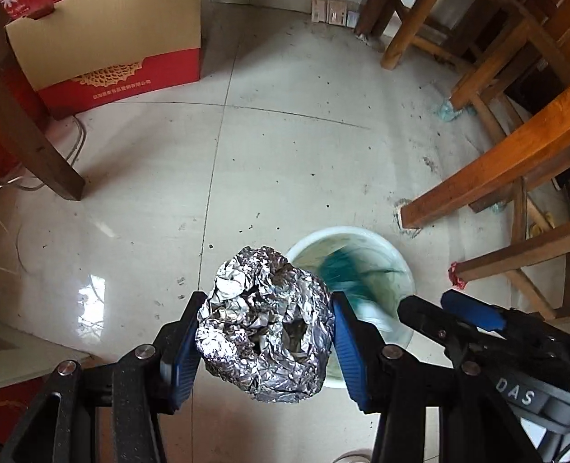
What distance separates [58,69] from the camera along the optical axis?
0.314 m

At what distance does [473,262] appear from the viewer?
1.541 feet

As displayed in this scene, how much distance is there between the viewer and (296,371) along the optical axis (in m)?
0.084

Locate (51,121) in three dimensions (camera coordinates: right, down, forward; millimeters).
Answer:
(-523, -252, 424)

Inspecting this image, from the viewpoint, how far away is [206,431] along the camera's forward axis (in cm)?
34.3

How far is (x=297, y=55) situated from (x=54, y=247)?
700 millimetres

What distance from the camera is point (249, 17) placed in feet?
2.101

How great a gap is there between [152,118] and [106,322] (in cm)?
39.2

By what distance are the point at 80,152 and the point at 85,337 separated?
0.352 metres

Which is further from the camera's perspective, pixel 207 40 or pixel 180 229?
pixel 207 40

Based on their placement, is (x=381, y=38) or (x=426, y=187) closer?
(x=426, y=187)

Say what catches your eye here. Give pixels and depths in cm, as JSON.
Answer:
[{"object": "foil ball", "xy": [267, 326], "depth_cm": 9.0}]

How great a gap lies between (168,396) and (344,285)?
0.322 metres

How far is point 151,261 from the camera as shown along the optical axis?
0.404 m

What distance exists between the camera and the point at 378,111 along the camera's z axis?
23.99 inches

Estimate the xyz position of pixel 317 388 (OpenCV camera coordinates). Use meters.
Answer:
(0.012, 0.055, 0.086)

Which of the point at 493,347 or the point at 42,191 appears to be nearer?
the point at 493,347

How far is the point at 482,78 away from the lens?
497 millimetres
